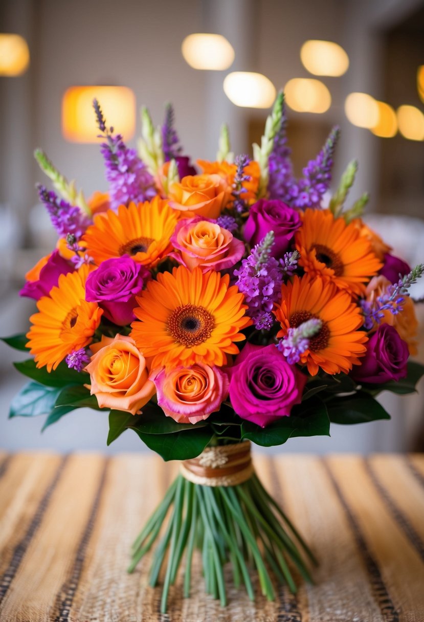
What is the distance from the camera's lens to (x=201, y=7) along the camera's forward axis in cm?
571

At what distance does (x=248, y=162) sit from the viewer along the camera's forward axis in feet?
2.08

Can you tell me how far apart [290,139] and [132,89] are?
5.62ft

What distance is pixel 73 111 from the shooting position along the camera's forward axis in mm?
4480

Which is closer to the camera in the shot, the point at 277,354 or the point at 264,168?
the point at 277,354

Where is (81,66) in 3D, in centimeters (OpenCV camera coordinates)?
(-134, -251, 570)

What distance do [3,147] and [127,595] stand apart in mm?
5695

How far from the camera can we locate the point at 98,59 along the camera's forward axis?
570 centimetres

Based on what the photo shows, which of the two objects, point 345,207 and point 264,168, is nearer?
point 264,168

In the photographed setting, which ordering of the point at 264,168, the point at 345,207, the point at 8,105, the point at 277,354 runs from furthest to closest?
the point at 8,105
the point at 345,207
the point at 264,168
the point at 277,354

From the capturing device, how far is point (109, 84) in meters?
5.67

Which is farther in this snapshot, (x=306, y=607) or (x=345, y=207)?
(x=345, y=207)

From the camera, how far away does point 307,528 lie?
0.89 m

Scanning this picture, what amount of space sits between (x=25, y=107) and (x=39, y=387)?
5537mm

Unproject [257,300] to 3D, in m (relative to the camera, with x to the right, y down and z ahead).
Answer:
(0.05, -0.01, 0.59)

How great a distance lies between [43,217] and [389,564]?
201 inches

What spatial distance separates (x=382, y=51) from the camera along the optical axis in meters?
5.39

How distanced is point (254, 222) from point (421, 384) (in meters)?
1.92

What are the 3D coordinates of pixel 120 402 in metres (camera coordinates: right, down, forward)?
(-0.09, 0.09, 0.57)

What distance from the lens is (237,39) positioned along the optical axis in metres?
5.11

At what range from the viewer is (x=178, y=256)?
60 cm

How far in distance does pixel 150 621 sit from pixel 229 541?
13 cm

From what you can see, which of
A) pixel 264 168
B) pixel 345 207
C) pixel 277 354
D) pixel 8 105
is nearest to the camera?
pixel 277 354
